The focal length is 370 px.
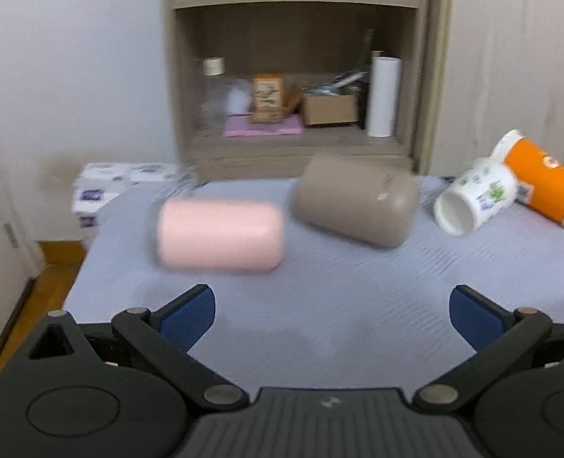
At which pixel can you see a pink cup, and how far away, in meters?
[220, 236], 0.297 meters

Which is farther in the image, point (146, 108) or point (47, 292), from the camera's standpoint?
point (47, 292)

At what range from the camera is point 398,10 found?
25.27 inches

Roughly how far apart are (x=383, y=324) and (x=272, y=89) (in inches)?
27.71

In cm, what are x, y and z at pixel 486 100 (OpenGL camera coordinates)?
(39.2, 24.7, -59.8)

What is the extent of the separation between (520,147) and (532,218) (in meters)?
0.09

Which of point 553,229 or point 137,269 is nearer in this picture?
point 137,269

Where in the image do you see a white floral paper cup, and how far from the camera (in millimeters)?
(477, 196), 327 millimeters

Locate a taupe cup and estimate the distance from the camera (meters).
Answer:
[356, 199], 0.314 meters

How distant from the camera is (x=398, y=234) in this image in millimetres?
318

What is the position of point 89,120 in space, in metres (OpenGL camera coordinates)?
(-0.630, 0.331, -1.030)

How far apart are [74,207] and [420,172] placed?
0.83 metres

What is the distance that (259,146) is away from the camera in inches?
29.49

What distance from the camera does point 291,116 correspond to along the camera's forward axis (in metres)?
0.84

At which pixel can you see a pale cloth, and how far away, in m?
(348, 301), 0.292 m

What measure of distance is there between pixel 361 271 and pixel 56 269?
147.7 centimetres

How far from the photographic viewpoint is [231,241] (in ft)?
0.98

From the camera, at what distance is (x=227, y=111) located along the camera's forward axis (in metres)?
0.85

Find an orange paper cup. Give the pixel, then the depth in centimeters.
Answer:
(546, 184), 35.2 centimeters

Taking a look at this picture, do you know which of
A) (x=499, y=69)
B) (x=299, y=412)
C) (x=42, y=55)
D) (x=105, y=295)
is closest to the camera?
(x=299, y=412)

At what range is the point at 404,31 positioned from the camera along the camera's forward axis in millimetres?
636

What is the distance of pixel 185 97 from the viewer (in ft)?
2.33
